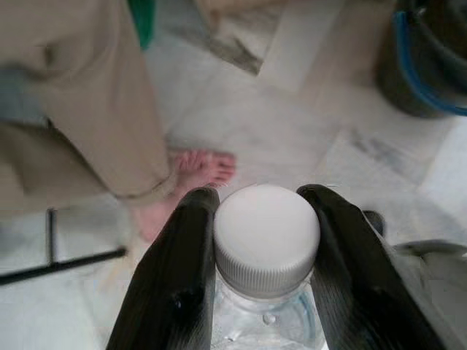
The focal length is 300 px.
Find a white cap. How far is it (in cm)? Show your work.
Pixel: (266, 227)
Edge pixels: (267, 184), (267, 297)
Size in the image = 297 − 184 = 113 px
Real size ≈ 3.2 cm
Distance from the camera = focal length × real size ÷ size in the image = 300 × 3.2 ÷ 113 = 8.5 cm
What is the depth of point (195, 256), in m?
0.064
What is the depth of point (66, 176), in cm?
39.9
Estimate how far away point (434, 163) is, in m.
0.618
